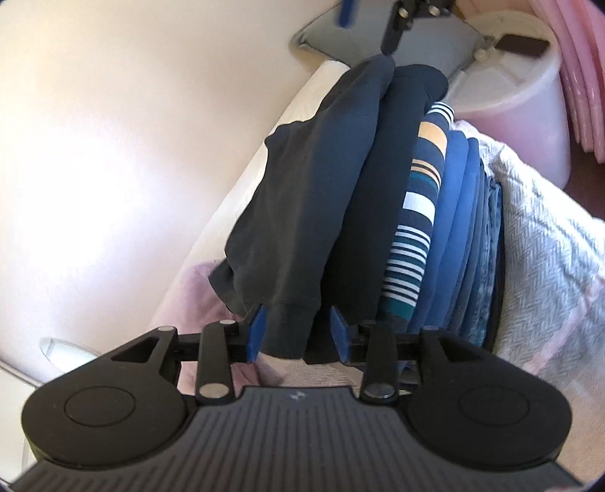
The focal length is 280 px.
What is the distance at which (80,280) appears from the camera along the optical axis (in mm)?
838

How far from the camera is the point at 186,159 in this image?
75.2 centimetres

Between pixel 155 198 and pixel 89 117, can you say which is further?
pixel 155 198

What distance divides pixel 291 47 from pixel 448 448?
85.6 centimetres

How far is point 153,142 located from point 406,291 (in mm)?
759

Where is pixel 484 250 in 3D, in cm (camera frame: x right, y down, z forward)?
(24.6, 0.4, 32.4)

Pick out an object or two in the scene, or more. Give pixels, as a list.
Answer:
- dark garment (314, 212)

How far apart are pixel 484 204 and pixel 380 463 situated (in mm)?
404

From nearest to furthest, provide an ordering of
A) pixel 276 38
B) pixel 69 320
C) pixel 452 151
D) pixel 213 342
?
pixel 213 342 → pixel 452 151 → pixel 276 38 → pixel 69 320

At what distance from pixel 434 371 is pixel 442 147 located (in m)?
0.268

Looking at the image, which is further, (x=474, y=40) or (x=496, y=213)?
(x=474, y=40)

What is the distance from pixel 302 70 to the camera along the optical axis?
0.700m

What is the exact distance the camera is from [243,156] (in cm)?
80.4

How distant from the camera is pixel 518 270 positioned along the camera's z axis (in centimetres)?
32.2

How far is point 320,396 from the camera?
6.1 centimetres

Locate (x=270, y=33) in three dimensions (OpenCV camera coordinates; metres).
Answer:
(-0.078, -0.581, 0.615)

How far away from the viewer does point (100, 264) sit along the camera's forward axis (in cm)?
83.4

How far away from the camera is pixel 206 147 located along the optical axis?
754 millimetres
